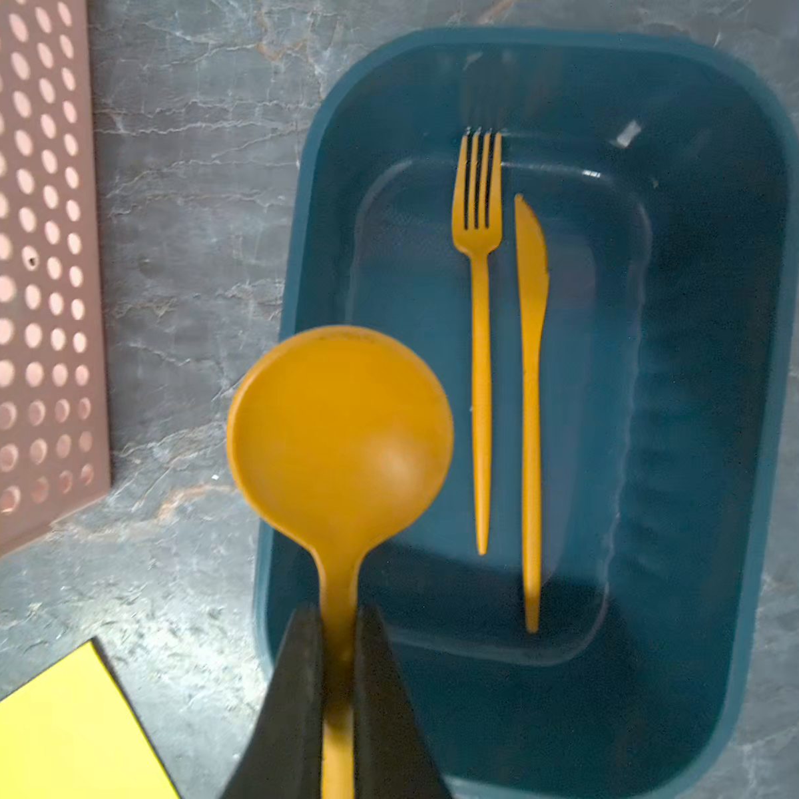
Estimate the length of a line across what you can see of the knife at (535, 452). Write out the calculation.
Actual span ≈ 17.4 cm
Opposite edges: (531, 209), (539, 606)
Span in the image = sqrt((539 - 531)^2 + (606 - 209)^2) = 397 px
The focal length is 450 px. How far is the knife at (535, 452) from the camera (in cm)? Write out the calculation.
Depth = focal length * actual span / span in the image = 450 * 17.4 / 397 = 19.7 cm
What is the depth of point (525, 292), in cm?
20.9
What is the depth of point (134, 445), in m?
0.236
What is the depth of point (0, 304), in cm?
16.5
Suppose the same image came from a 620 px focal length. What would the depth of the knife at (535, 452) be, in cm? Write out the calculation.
Depth = focal length * actual span / span in the image = 620 * 17.4 / 397 = 27.2 cm
